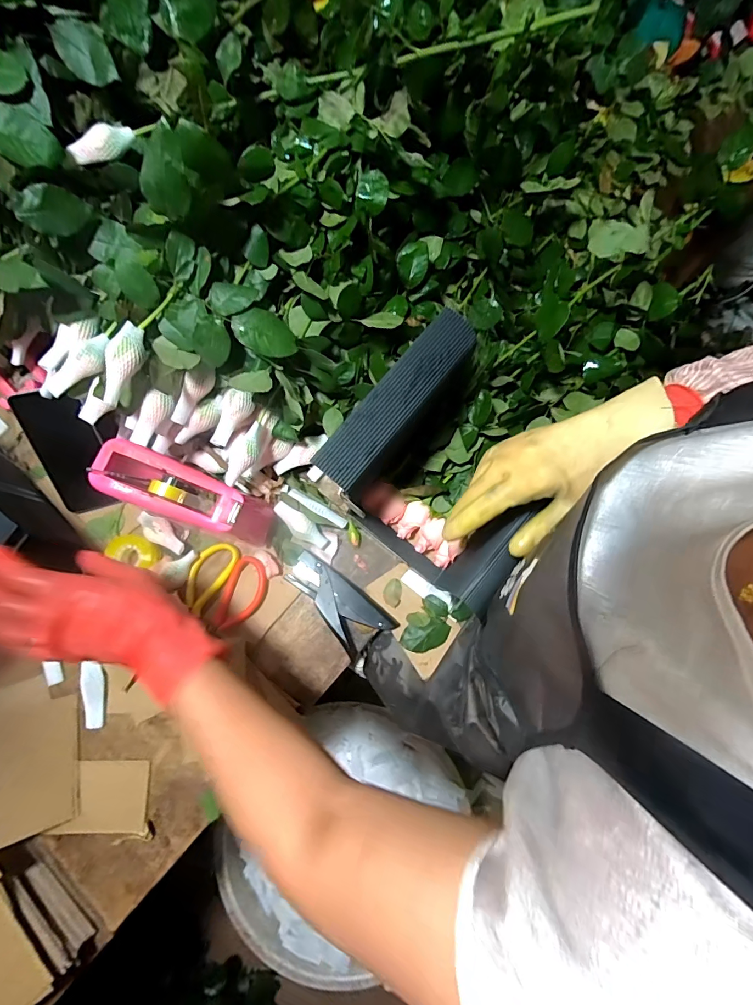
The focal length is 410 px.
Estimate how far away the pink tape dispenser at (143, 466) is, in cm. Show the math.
Edge pixels: (94, 459), (272, 531)
Real size: about 24.4 cm
Size in the image = sqrt((272 - 94)^2 + (531 - 459)^2) = 192 px
Depth = focal length * real size / size in the image = 410 * 24.4 / 192 = 52.1 cm
